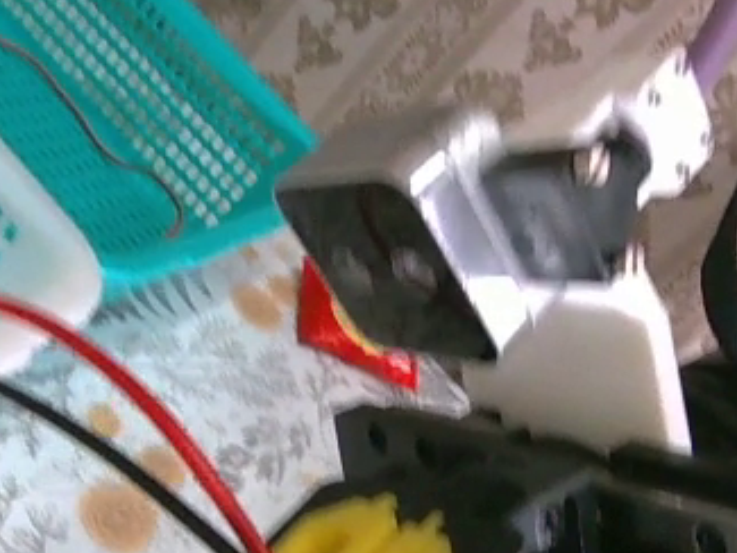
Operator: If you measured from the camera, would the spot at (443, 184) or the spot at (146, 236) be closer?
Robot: spot at (443, 184)
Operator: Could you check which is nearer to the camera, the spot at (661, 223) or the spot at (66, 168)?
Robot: spot at (66, 168)
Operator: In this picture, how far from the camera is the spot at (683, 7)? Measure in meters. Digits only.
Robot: 0.636
